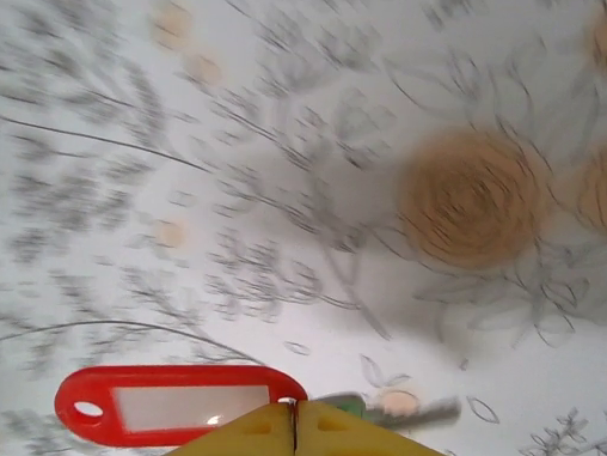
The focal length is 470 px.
depth to the key at (416, 415): 141 mm
point-to-point distance the key at (416, 415)–the spot at (397, 429): 8 mm
the spot at (397, 429) observed depth: 143 mm
depth of the spot at (442, 219): 134 mm
the spot at (496, 169) range from camera: 129 mm
the spot at (61, 5)/the spot at (472, 397) farther from lens: the spot at (61, 5)
the spot at (504, 366) distance from lens: 133 mm
the spot at (213, 14) depth (from camera): 146 mm
